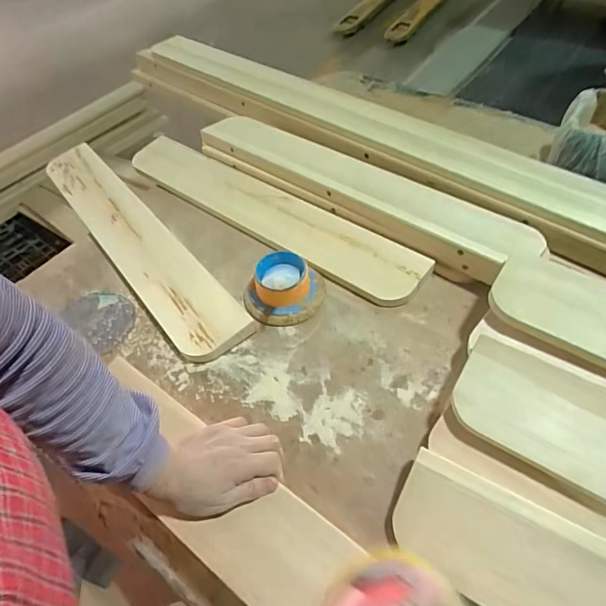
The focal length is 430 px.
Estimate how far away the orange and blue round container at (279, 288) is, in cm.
59.1
